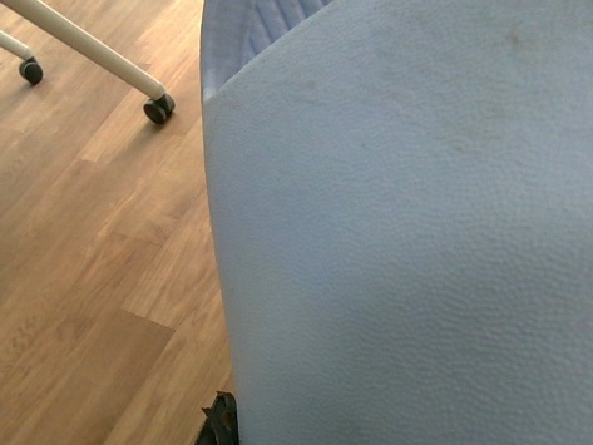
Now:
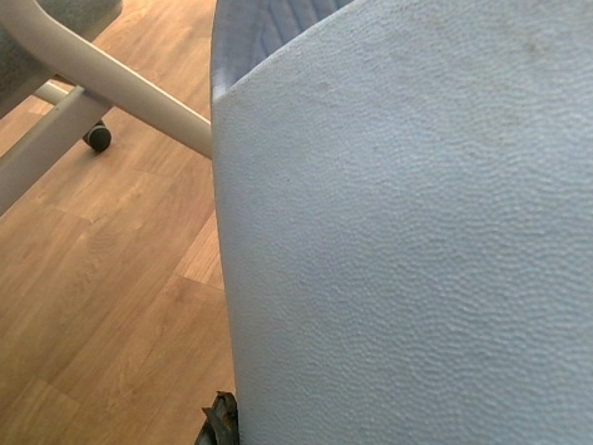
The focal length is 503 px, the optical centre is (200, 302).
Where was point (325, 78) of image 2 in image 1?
moved
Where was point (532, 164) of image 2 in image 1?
moved
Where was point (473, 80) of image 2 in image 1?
moved
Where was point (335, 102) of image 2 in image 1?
moved
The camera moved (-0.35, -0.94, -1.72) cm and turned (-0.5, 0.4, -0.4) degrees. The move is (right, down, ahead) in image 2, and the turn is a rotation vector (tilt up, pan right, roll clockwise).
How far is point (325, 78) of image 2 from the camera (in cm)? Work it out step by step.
Same point in image 1: it moved, so can't triangulate
Estimated depth: about 6.7 cm
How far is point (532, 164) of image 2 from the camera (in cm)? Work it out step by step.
Same point in image 1: it moved, so can't triangulate
Estimated depth: about 5.4 cm
